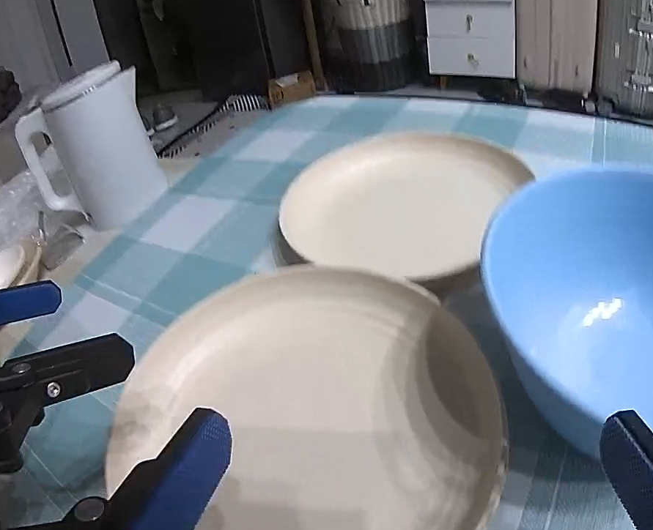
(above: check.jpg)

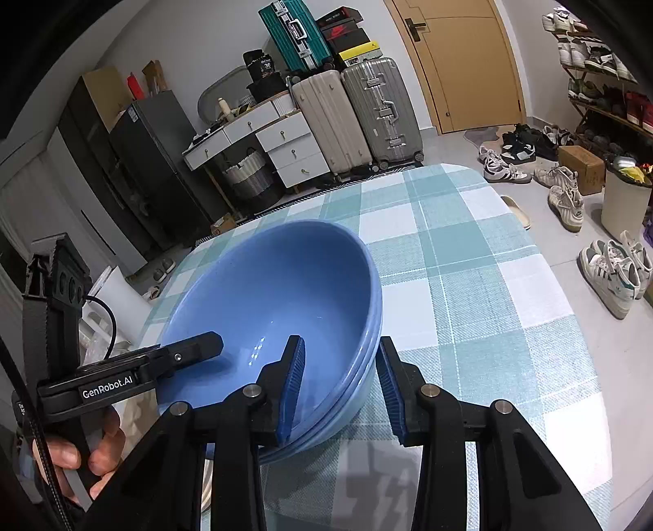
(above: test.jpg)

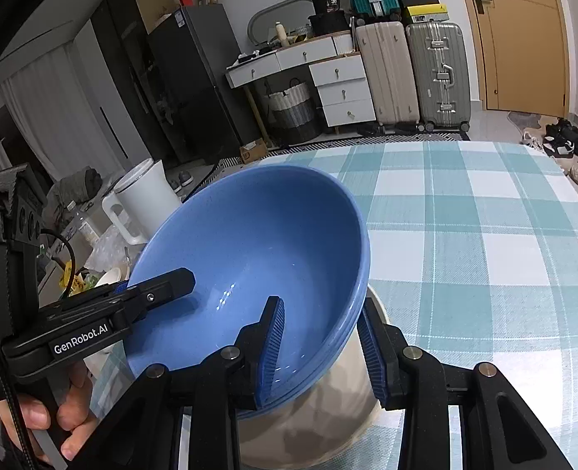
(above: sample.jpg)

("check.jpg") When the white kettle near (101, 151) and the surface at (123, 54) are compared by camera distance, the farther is the surface at (123, 54).
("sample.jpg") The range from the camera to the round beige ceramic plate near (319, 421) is 17.3 cm.
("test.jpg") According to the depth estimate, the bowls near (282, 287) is 21.8 cm from the camera.
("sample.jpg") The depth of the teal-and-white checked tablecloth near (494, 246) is 24.4 cm.
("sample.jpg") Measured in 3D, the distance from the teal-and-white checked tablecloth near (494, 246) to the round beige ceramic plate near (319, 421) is 28.6 cm.
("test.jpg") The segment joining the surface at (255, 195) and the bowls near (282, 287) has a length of 202.2 cm.
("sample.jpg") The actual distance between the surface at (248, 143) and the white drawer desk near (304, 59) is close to 100.3 cm.
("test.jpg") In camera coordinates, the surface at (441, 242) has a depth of 29.1 cm.
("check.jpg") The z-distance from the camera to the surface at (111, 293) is 40.1 cm.
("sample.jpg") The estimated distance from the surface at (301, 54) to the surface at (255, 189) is 184.2 cm.
